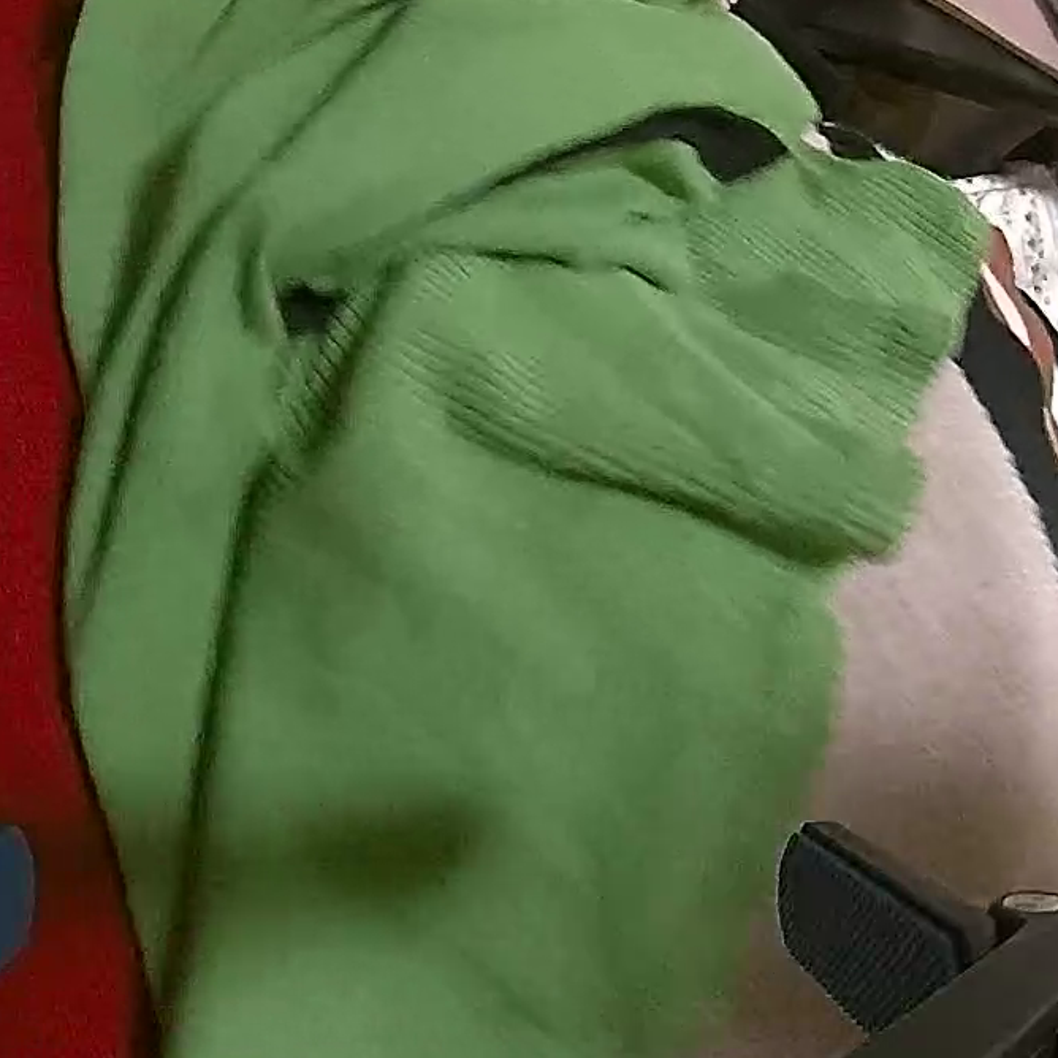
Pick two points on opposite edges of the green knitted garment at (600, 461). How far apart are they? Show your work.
True size ≈ 17.3 cm
Edges: (78, 470), (911, 456)
Size in the image = √((911 - 78)² + (470 - 456)²) = 833 px
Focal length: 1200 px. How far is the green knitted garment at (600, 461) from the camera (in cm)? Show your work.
Depth = focal length · true size / size in the image = 1200 · 17.3 / 833 = 24.9 cm
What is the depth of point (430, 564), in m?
0.227
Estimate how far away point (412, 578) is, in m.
0.228
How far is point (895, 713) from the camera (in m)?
0.227
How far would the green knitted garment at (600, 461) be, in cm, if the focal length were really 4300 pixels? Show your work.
Depth = focal length · true size / size in the image = 4300 · 17.3 / 833 = 89.3 cm
